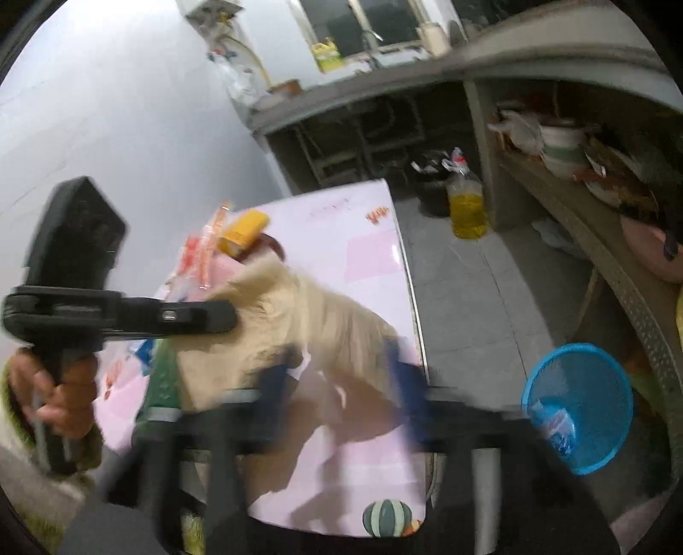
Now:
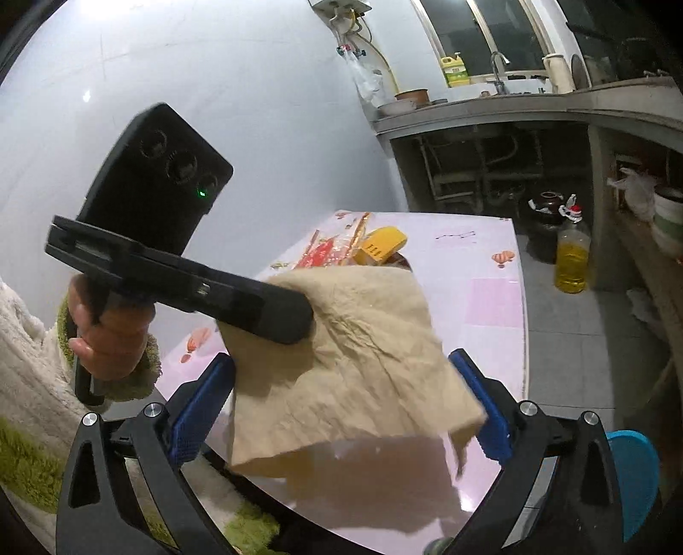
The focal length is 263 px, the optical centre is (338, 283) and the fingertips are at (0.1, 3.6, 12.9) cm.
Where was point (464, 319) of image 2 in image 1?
[345, 279]
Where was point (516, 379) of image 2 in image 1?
[406, 320]
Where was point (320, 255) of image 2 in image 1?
[189, 254]
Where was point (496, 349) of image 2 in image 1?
[380, 296]
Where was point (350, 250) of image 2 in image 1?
[213, 241]
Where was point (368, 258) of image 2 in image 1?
[231, 244]
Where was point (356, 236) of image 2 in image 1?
[216, 226]
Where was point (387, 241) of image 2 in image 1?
[247, 224]
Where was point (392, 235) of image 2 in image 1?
[252, 217]
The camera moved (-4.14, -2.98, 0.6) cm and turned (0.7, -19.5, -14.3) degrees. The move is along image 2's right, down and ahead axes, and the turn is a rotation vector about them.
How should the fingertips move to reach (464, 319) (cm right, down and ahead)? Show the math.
In image 1: (345, 279)
Lens distortion: too large to triangulate
Depth ≈ 28.5 cm
Right of the camera ≈ 15.1 cm
Down from the camera ≈ 4.4 cm
Offset = (right, down, depth) - fingertips = (15.1, 4.4, 28.5) - (0.1, 3.6, 12.9) = (15.0, 0.8, 15.6) cm
Between the fingers? no
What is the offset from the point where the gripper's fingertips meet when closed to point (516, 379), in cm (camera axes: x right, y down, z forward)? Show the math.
In image 1: (406, 320)
Lens distortion: too large to triangulate
Depth ≈ 19.1 cm
Right of the camera ≈ 16.6 cm
Down from the camera ≈ 8.9 cm
Offset = (right, down, depth) - fingertips = (16.6, 8.9, 19.1) - (0.1, 3.6, 12.9) = (16.5, 5.3, 6.2) cm
Between the fingers? no
